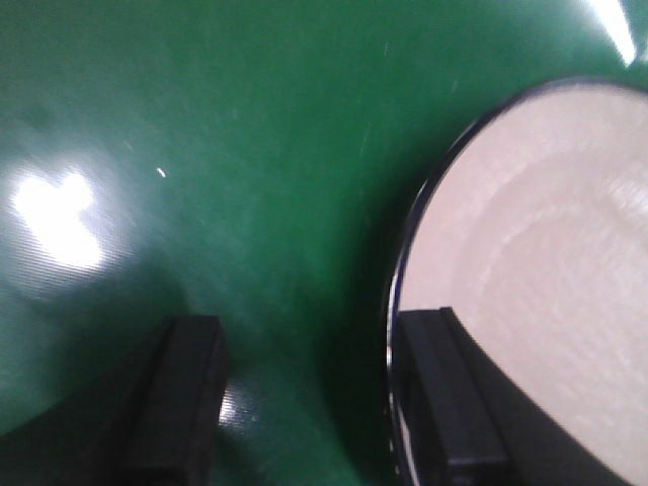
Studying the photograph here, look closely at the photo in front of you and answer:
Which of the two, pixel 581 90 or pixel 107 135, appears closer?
pixel 107 135

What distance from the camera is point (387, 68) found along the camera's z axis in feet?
0.765

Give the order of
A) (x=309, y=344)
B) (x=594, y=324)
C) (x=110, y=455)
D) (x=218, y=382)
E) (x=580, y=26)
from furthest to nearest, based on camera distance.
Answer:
1. (x=580, y=26)
2. (x=594, y=324)
3. (x=309, y=344)
4. (x=218, y=382)
5. (x=110, y=455)

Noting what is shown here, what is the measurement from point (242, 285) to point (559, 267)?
13.9 cm

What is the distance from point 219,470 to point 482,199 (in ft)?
0.463

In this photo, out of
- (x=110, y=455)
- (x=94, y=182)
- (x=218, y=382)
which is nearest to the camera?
(x=110, y=455)

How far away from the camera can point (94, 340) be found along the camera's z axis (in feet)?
0.556

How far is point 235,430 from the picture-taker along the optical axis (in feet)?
0.604

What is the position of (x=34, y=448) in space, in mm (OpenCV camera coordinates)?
(-36, 29, 65)

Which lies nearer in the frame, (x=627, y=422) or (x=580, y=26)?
(x=627, y=422)

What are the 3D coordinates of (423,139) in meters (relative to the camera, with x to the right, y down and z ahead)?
(0.052, -0.039, 0.235)

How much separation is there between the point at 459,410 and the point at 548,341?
16.3 cm

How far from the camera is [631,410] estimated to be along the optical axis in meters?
0.226

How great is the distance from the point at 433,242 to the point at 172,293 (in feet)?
0.325

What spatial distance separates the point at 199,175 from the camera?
20.0 cm

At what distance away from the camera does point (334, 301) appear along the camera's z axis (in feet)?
0.669

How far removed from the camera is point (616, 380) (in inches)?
8.90

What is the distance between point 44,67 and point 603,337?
0.257 m

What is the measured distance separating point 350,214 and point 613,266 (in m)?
0.126

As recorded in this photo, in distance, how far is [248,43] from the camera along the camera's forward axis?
0.694 feet

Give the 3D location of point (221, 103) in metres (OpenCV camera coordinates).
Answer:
(-0.038, -0.048, 0.204)

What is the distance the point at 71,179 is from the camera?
0.574 feet
